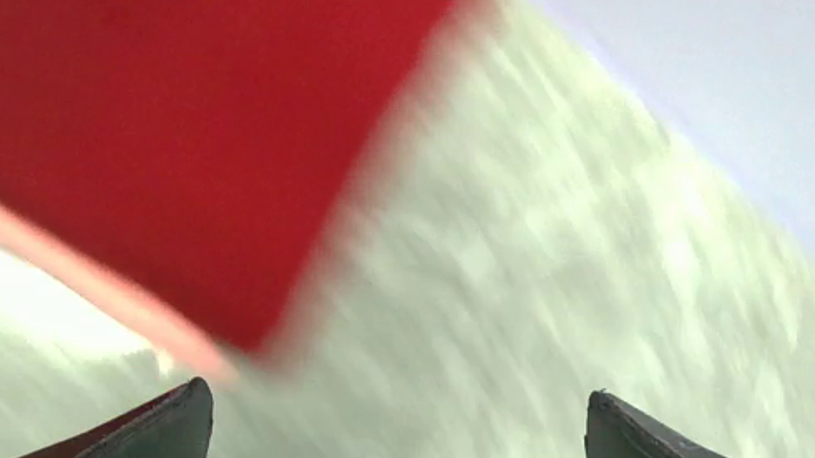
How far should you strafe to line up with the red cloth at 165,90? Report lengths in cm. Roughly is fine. 10 cm left
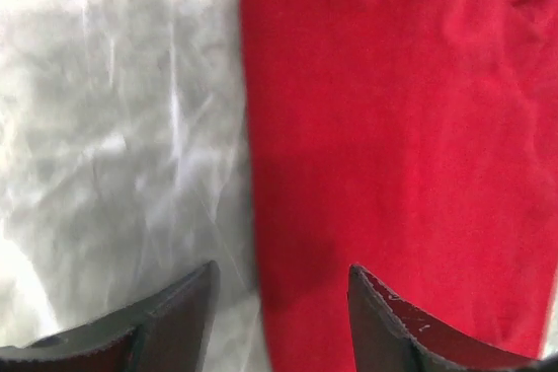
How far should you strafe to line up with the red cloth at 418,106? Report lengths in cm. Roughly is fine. 6 cm right
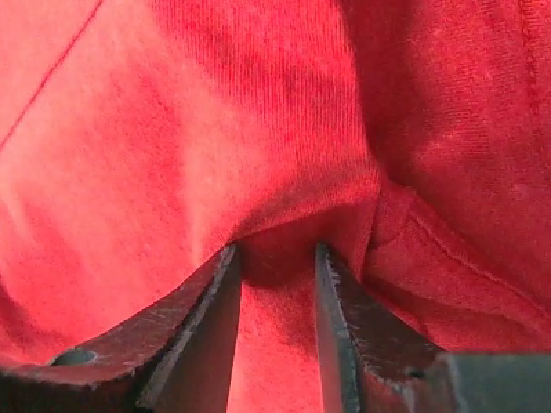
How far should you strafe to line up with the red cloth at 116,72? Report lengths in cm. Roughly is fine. 4 cm left
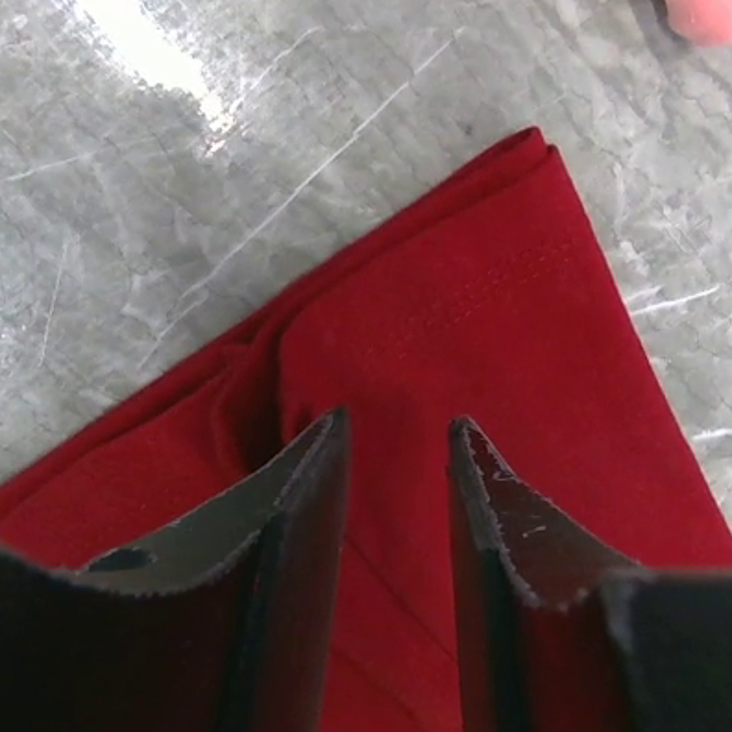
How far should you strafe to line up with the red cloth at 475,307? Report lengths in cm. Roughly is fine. 2 cm right
